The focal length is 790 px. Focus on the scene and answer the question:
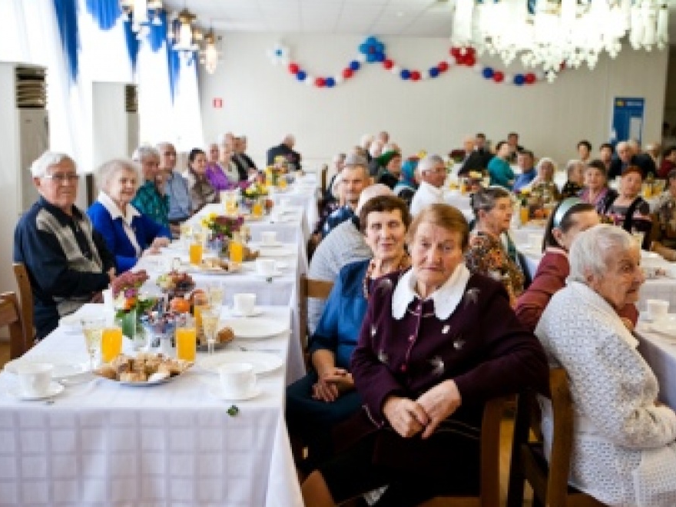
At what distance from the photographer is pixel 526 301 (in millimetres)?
2984

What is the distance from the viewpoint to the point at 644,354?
2.91 m

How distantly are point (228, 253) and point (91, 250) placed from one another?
71 cm

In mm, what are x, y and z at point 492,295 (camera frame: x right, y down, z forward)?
(473, 129, 2421)

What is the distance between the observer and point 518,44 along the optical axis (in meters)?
7.55

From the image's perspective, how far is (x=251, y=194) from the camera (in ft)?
21.5

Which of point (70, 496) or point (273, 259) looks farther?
point (273, 259)

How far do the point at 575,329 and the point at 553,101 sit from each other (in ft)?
43.5

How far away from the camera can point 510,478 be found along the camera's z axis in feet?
9.13

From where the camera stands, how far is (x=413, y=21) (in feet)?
39.4

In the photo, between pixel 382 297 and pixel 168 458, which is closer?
pixel 168 458

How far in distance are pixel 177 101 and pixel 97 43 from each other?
141 inches

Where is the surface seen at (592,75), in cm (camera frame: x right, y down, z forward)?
(477, -334, 1472)

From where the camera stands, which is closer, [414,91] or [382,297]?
[382,297]

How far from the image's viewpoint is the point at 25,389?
7.05 ft

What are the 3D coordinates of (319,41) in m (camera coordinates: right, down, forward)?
(-0.32, -3.81, 14.28)

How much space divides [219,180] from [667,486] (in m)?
8.07

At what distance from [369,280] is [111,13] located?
6.49 m

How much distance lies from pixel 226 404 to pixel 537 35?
5.63m

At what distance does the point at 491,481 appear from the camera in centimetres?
228

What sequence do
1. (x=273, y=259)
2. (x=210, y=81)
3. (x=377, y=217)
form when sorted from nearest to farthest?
(x=377, y=217) < (x=273, y=259) < (x=210, y=81)

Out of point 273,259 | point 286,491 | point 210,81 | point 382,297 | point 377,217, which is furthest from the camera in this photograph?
point 210,81

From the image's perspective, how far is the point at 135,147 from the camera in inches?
347
